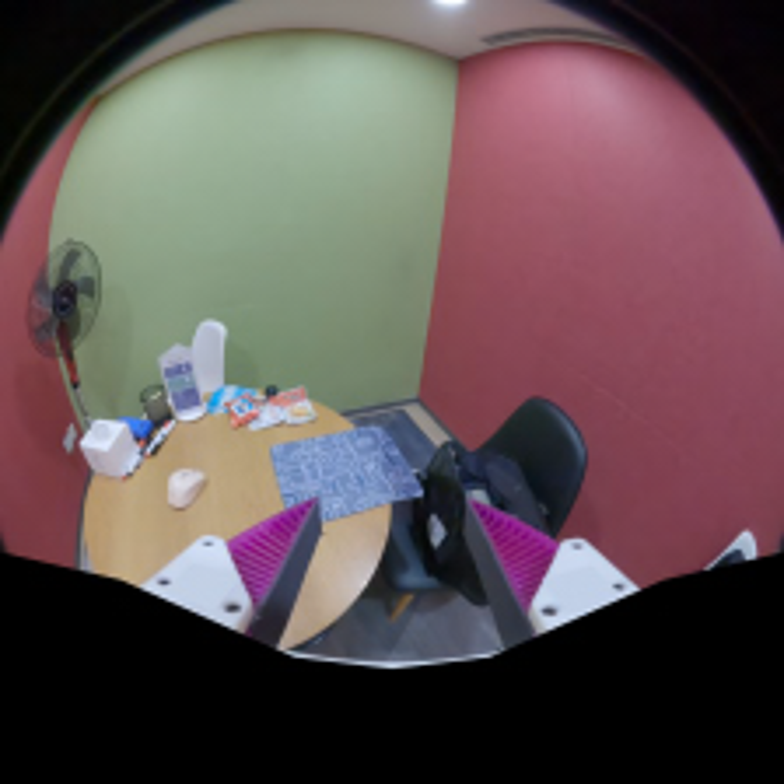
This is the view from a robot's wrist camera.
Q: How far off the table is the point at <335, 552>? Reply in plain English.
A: Measured up from the table, the point at <335, 552> is at 0.0 cm.
